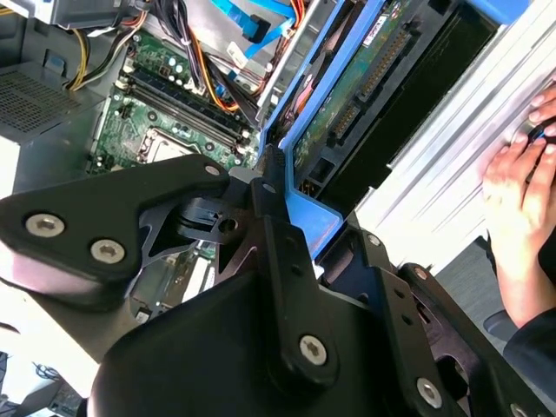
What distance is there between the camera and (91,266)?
6.4 centimetres

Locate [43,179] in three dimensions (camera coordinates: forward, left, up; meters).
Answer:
(0.352, 0.242, 0.027)

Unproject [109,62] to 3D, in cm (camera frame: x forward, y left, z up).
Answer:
(37.6, 18.4, 15.7)

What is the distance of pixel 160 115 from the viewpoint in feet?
1.330

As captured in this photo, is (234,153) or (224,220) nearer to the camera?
(224,220)

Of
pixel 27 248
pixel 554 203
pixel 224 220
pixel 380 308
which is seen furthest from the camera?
pixel 554 203

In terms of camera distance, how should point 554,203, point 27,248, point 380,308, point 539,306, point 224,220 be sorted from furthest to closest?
1. point 539,306
2. point 554,203
3. point 224,220
4. point 380,308
5. point 27,248

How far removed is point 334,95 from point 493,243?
479mm

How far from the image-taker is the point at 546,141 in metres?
0.380

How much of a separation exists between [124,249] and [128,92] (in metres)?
0.365

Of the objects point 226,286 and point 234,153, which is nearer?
point 226,286

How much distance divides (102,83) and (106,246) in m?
0.401

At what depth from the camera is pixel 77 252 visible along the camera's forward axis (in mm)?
65

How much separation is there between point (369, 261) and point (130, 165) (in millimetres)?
401

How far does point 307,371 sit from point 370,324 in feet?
0.111

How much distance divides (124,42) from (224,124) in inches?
5.29

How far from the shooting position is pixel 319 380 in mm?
61

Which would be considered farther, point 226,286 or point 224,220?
point 224,220

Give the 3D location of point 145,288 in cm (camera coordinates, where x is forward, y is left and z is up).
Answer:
(41.5, 15.9, -10.1)

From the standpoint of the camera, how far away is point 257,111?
1.097 ft

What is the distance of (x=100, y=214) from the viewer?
76 millimetres

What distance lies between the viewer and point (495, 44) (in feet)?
1.222

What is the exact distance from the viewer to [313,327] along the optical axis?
0.231 feet
